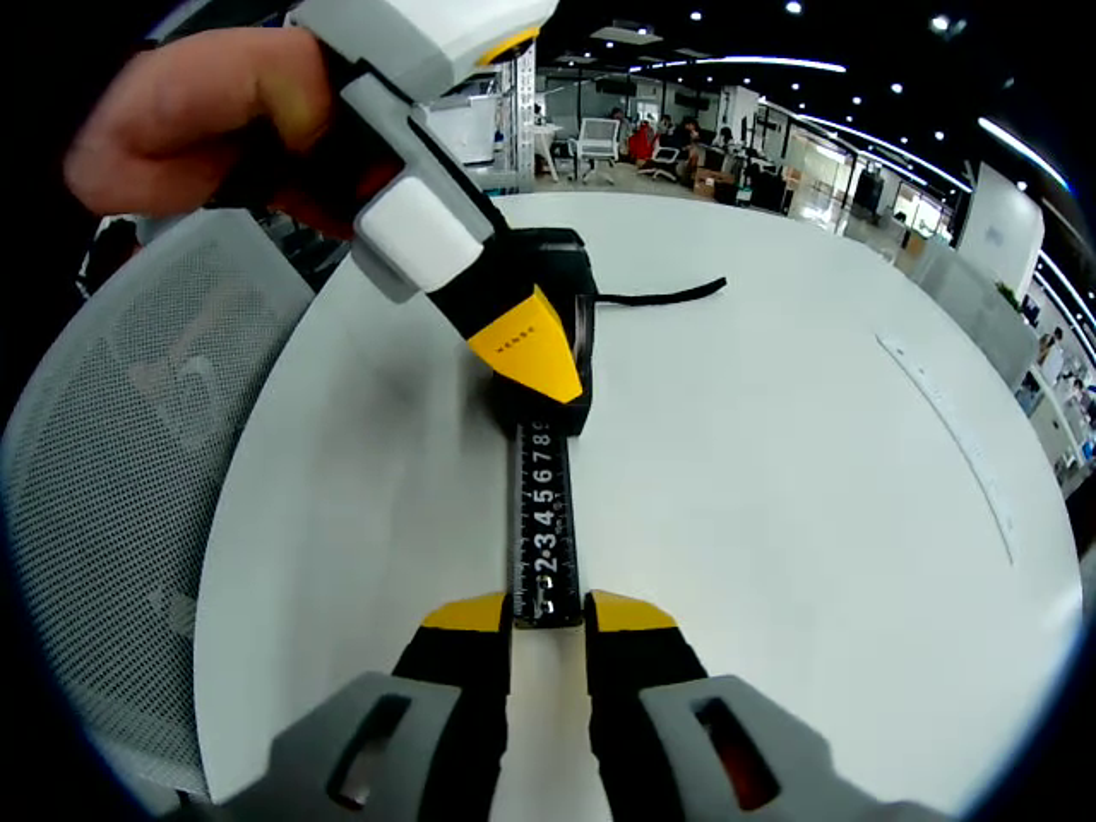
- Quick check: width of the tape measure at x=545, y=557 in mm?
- 22 millimeters
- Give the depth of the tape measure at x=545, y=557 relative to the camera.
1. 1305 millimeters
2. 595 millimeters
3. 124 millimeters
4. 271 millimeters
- 3
